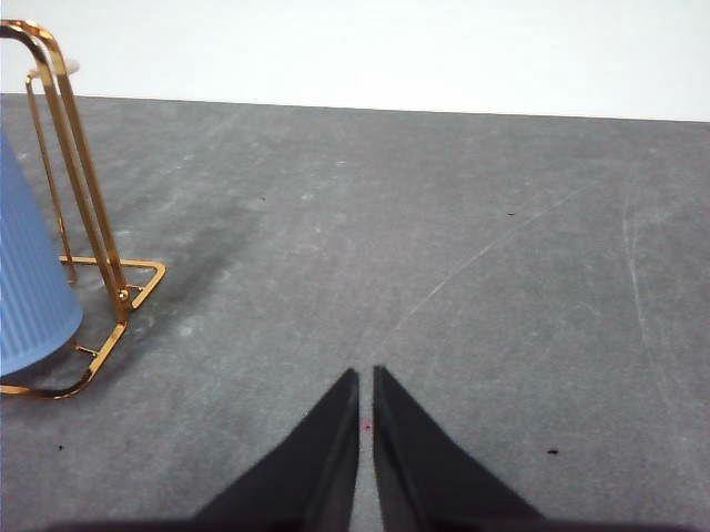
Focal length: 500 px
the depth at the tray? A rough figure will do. No tray in this image
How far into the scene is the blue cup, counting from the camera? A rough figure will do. 24 centimeters
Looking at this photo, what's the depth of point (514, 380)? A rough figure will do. 28 centimeters
